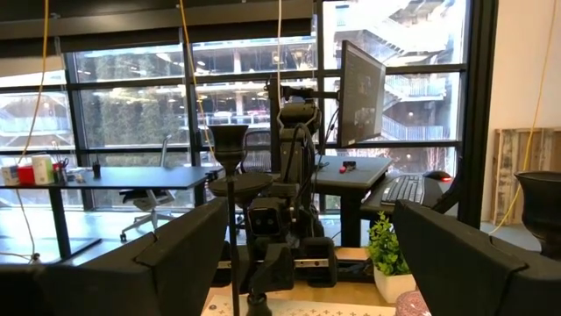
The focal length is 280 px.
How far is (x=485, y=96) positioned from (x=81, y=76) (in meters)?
4.194

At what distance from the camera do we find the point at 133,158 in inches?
138.74

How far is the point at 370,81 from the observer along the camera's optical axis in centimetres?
126.3

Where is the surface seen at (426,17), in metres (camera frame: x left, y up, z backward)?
(-1.551, 1.554, -3.043)

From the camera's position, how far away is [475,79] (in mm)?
563

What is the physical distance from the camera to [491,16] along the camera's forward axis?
0.542m

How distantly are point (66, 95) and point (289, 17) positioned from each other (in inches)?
114.18

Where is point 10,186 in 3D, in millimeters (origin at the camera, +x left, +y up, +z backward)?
(1996, -189, -2058)

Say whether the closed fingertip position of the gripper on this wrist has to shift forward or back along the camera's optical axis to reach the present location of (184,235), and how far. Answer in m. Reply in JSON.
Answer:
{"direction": "back", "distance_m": 0.037}

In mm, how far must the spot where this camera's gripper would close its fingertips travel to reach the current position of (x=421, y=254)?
41

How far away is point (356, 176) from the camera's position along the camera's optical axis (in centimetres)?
113.5

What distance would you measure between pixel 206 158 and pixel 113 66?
5.207 feet

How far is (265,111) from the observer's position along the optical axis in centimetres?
334.9

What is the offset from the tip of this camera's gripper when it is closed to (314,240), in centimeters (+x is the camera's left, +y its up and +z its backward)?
(-3.3, -9.2, -28.5)

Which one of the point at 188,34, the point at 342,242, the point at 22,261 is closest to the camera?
the point at 342,242

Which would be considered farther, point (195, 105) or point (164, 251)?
point (195, 105)

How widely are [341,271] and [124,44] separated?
3.664 meters

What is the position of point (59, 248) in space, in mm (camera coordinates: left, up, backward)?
(2060, -809, -2577)

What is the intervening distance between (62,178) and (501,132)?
4.033 meters

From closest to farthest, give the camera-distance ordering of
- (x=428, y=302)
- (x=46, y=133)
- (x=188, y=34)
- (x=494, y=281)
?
1. (x=494, y=281)
2. (x=428, y=302)
3. (x=188, y=34)
4. (x=46, y=133)

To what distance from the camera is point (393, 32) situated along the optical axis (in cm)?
311.5

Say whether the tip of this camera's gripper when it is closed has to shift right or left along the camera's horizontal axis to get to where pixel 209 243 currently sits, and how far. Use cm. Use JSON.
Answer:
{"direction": "left", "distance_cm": 3.3}

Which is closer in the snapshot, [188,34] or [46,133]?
[188,34]

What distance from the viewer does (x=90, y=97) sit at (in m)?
3.495

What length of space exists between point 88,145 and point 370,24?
3.720 m

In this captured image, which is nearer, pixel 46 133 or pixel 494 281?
pixel 494 281

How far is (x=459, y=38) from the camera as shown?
3042 mm
